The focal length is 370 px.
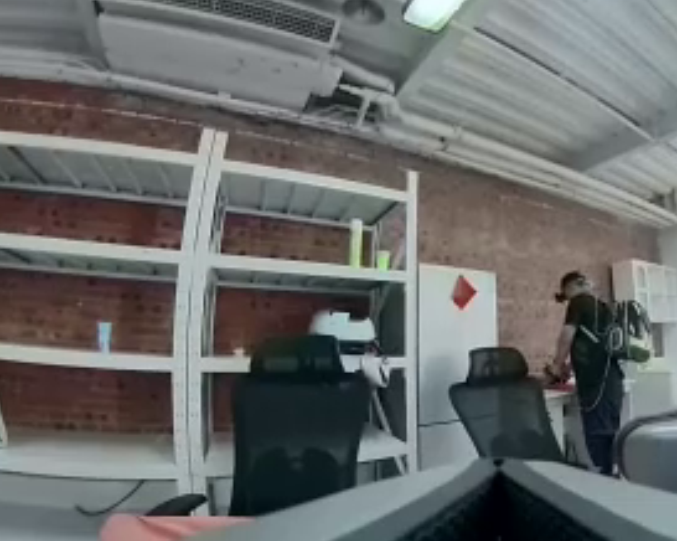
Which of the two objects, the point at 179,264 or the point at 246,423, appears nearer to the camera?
the point at 246,423

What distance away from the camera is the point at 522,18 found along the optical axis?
1.717 meters

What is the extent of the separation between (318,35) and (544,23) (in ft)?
4.131

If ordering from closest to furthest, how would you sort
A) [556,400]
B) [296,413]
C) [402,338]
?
1. [296,413]
2. [402,338]
3. [556,400]

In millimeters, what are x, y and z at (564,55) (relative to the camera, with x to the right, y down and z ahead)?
(1308, -1416, 1888)

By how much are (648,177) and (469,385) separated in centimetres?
346.5

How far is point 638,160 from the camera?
280.4cm

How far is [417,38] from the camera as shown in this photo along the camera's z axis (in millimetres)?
2086

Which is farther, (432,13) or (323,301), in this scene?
(323,301)

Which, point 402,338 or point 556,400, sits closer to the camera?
point 402,338

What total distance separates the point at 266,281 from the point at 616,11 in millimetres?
2483

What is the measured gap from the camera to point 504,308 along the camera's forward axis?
276.5 centimetres

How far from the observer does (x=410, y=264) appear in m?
1.851

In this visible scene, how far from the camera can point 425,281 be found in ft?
6.325

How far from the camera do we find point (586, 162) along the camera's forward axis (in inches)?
112.76

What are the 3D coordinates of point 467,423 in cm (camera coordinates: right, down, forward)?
(52.6, 68.0, 151.1)

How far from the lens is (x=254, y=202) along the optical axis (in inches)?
87.02

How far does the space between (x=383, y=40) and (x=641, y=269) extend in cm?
319.6

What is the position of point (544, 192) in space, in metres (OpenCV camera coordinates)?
(1.859, -0.765, 3.088)

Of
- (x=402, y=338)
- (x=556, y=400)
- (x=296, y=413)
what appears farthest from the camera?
(x=556, y=400)

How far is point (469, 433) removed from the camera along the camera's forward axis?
4.883 feet

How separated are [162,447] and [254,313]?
84.8 cm

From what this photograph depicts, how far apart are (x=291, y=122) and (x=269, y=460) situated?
2.060 meters
